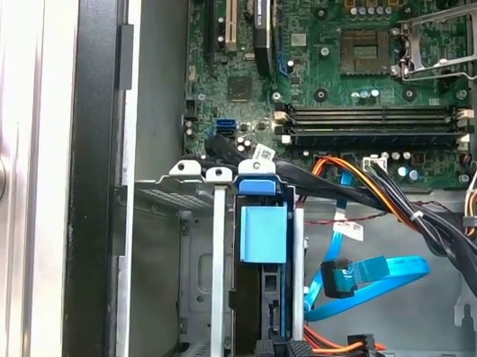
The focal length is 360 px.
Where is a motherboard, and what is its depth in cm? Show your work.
Location: (294, 76)
Edges: (186, 92), (470, 95)
Size in pixels = √((470 - 186)² + (95 - 92)²) = 284 px
True size ≈ 24.4 cm
Distance = focal length · true size / size in pixels = 360 · 24.4 / 284 = 30.9 cm
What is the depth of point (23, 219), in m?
0.344
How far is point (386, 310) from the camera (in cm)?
31.3
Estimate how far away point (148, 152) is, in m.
0.233
